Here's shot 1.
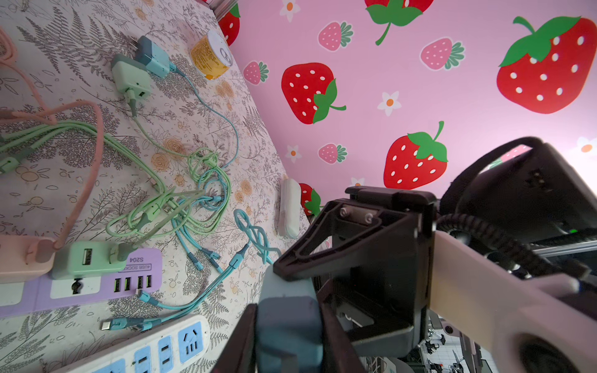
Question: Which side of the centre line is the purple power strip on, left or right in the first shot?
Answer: left

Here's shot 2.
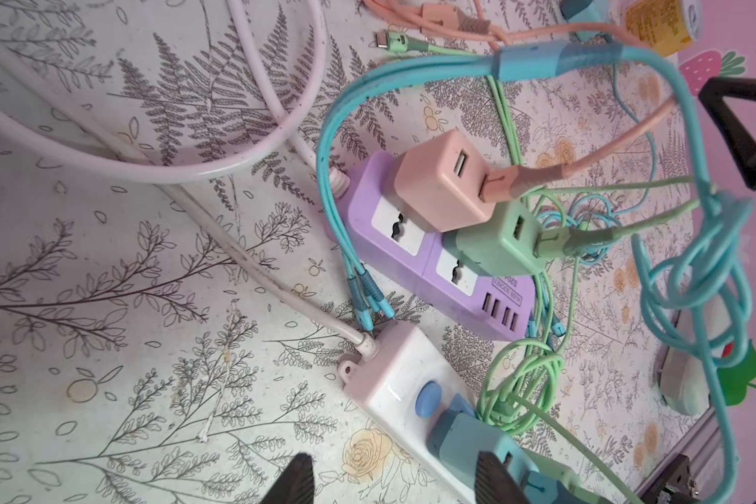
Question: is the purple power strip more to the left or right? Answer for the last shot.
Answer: right

